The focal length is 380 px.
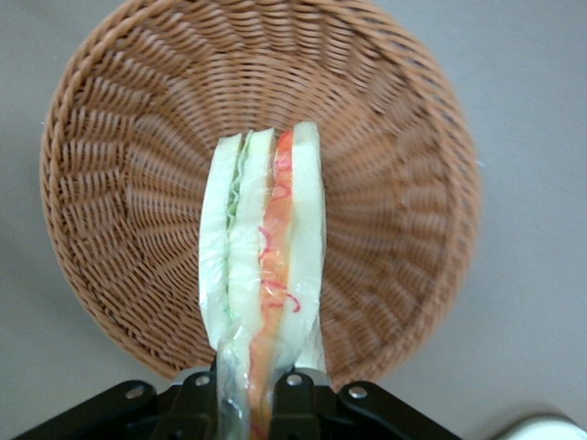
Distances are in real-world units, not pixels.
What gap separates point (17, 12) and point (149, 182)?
0.161m

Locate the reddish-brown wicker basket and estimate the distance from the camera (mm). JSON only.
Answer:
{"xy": [119, 186], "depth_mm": 299}

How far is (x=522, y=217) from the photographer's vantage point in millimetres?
277

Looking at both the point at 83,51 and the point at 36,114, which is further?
the point at 36,114

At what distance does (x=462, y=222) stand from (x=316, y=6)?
14.9 cm

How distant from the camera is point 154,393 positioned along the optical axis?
109 mm

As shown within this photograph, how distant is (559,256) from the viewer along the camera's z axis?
11.06 inches

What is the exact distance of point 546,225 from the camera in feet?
0.907

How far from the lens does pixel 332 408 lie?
10.9cm

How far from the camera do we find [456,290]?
235mm

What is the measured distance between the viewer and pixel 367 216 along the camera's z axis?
0.277 metres

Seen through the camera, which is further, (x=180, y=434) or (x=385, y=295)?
(x=385, y=295)

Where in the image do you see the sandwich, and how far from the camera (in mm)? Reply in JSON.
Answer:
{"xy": [263, 253], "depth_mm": 141}

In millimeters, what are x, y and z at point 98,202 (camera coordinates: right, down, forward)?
(-150, -13, 289)

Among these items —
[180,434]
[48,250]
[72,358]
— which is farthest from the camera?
[72,358]

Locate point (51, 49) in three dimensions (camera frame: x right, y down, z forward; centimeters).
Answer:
(-18.7, -13.2, 29.3)

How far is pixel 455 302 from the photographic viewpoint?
300 millimetres

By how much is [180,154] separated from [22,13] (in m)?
0.161

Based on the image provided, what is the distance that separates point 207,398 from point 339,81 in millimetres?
216
